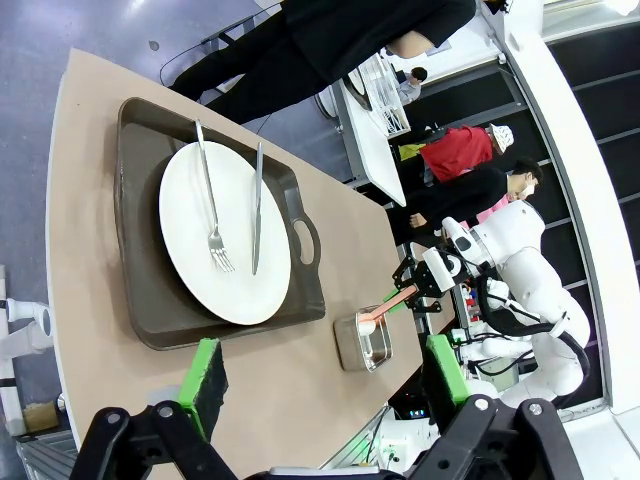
[request] Give me the depth of point (330, 286). Measure in inches. Answer in JSON.
[reply] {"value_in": 29.1}
[request] Give me the depth of point (33, 185). Measure in inches. Answer in JSON.
[reply] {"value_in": 35.5}
[request] Give me the depth of point (277, 345). Measure in inches. Answer in JSON.
[reply] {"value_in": 20.7}
